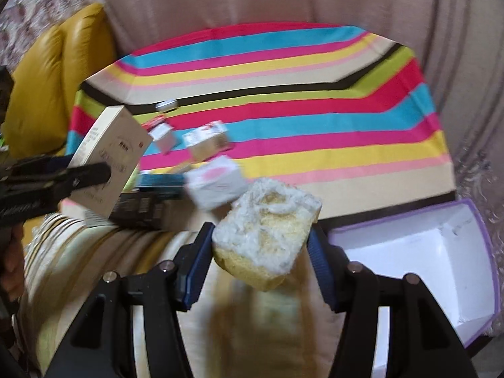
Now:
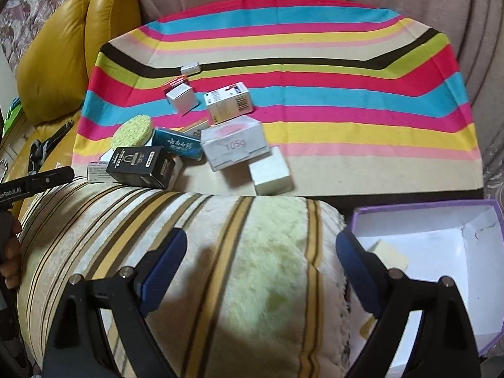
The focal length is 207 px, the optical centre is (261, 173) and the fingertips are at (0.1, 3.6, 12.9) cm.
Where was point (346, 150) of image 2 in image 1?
[319, 176]
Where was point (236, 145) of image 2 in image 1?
[221, 188]
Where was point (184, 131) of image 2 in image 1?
[170, 174]
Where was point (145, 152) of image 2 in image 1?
[138, 198]
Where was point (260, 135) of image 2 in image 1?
[240, 177]
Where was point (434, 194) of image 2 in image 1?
[407, 204]
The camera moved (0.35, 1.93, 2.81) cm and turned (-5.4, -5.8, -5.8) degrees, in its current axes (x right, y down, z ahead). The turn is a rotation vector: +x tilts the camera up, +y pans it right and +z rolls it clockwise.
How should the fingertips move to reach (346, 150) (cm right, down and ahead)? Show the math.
In image 1: (319, 176)
Lens distortion: too large to triangulate
Depth: about 26.3 cm
Right of the camera: about 11.5 cm
Down from the camera: about -3.1 cm
Offset = (right, down, depth) - fingertips = (11.5, -3.1, 26.3) - (0.1, 3.6, 12.9) = (11.4, -6.7, 13.4) cm
Would the fingertips close on that exact spot? no
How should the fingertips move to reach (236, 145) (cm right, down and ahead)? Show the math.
In image 1: (221, 188)
Lens distortion: too large to triangulate
Depth: about 20.7 cm
Right of the camera = (x - centre x) * depth / focal length = (236 - 261) * 20.7 / 207 = -2.5 cm
Down from the camera = (y - centre y) * depth / focal length = (145 - 173) * 20.7 / 207 = -2.8 cm
Offset = (right, down, depth) - fingertips = (-2.5, -2.8, 20.7) - (0.1, 3.6, 12.9) = (-2.6, -6.4, 7.8) cm
Would the fingertips close on that exact spot? no
